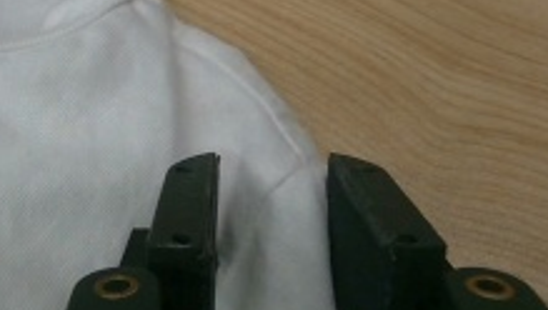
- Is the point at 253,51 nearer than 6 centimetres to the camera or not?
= No
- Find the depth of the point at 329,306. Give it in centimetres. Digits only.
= 9.0
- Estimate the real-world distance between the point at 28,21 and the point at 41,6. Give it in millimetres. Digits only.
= 7
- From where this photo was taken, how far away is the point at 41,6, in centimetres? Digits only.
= 13.3
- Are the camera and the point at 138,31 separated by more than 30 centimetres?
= No
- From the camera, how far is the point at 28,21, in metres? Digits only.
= 0.129
